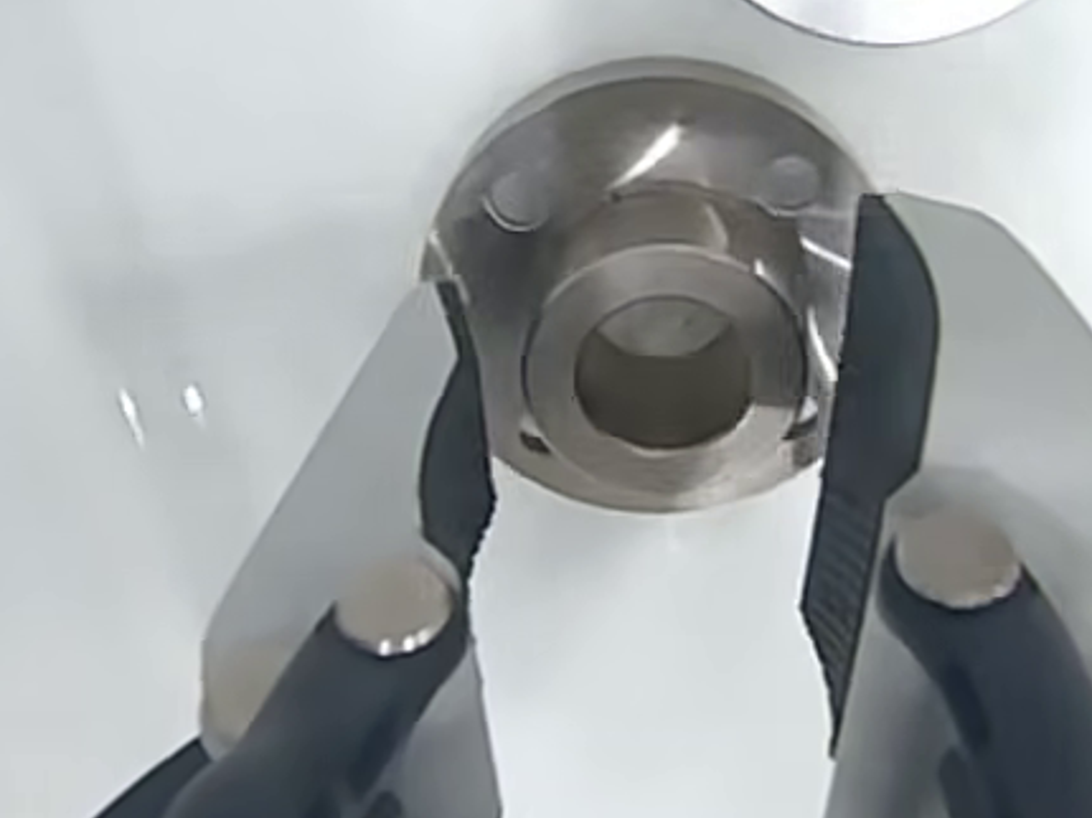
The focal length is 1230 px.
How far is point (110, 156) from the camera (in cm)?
14.9
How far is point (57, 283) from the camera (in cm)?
15.4
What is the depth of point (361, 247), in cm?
15.6
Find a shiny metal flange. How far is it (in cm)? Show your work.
Location: (641, 237)
Opposite edges: (606, 505), (666, 64)
Apparent size = sqrt((666 - 606)^2 + (505 - 64)^2) = 445 px
Real size: about 5.1 cm
Distance from the camera = focal length * real size / apparent size = 1230 * 5.1 / 445 = 14.1 cm
